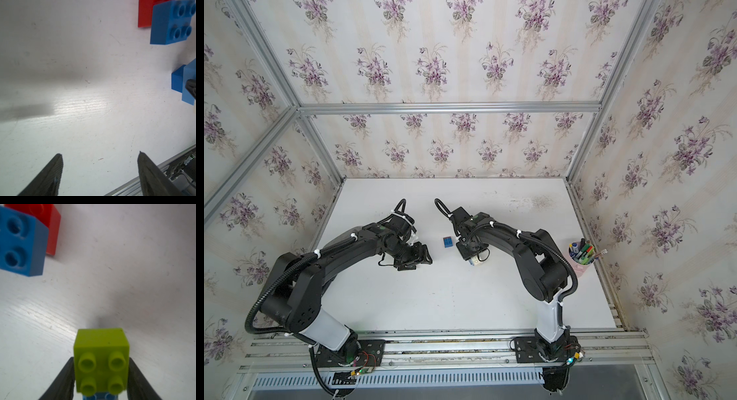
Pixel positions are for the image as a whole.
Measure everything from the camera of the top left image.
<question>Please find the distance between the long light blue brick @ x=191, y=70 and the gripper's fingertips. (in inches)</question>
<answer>6.4in from the fingertips.</answer>
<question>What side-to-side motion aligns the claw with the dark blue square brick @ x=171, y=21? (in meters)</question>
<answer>Approximately 0.061m to the right.</answer>
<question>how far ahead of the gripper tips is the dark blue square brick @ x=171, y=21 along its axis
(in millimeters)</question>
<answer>I'd say 51mm.</answer>
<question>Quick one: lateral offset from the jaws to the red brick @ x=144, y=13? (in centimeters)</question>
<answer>Approximately 4.4cm to the right.</answer>
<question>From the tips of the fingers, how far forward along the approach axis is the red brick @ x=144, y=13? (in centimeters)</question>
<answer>Close to 7.2cm.</answer>
